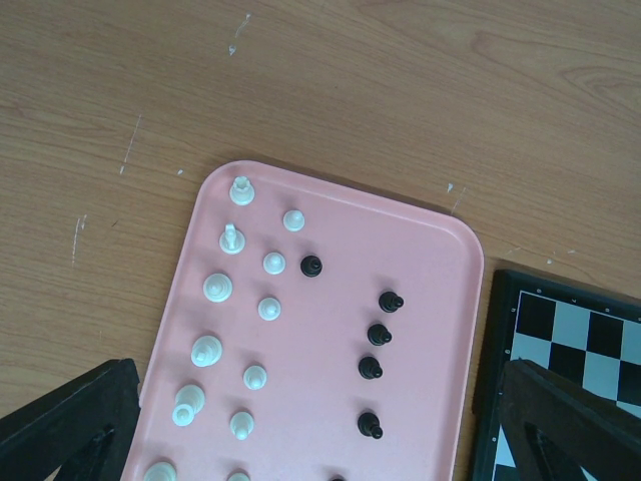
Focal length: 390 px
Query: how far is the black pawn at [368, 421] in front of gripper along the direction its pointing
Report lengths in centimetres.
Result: 12.4 cm or so.
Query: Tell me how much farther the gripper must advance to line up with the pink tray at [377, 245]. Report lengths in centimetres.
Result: Close to 20.0 cm.
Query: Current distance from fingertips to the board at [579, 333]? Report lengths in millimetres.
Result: That's about 296 mm.
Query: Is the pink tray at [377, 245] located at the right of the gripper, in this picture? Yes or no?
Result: Yes
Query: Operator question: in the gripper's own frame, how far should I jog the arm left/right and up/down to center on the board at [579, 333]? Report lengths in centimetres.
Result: The in-plane displacement from the gripper axis to the board at [579, 333] amounts to 20.5 cm right and 12.2 cm down.
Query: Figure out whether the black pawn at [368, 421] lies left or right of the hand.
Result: It's right for the black pawn at [368, 421].
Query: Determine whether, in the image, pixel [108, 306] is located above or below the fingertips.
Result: In the image, pixel [108, 306] is above the fingertips.
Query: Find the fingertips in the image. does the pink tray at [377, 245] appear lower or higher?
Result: The pink tray at [377, 245] is higher in the image.
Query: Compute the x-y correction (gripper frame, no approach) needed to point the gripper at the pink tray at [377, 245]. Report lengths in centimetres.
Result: The gripper should go 4.4 cm right and 5.6 cm down.
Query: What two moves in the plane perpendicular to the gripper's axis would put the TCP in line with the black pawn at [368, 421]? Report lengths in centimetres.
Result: Move 3.4 cm right and 15.8 cm down.
